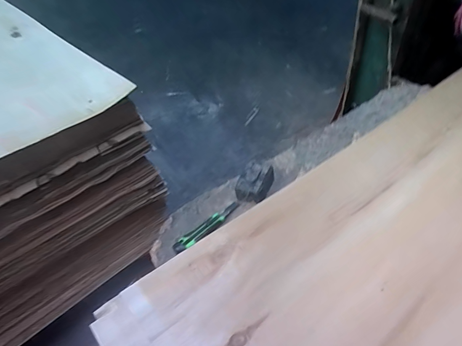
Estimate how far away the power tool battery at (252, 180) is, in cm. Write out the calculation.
Edge pixels: (255, 162), (255, 203)
Actual size: about 11.2 cm
Apparent size = 203 - 162 = 41 px
Focal length: about 320 px
Distance from the camera = focal length * actual size / apparent size = 320 * 11.2 / 41 = 87.4 cm
